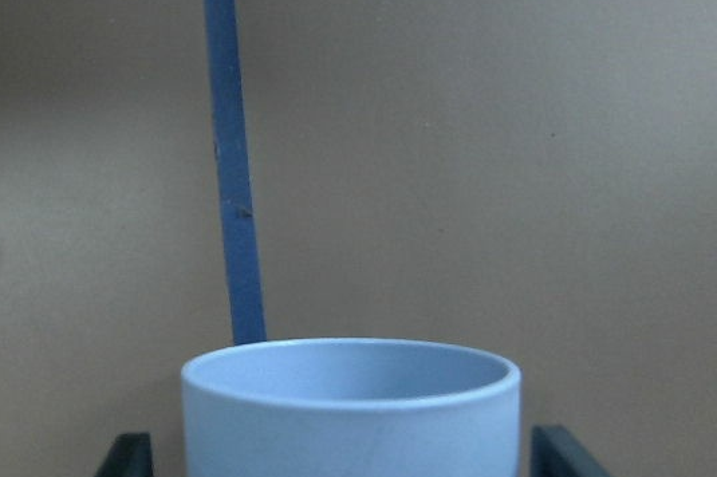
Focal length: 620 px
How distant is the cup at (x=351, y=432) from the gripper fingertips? roughly 1 inch
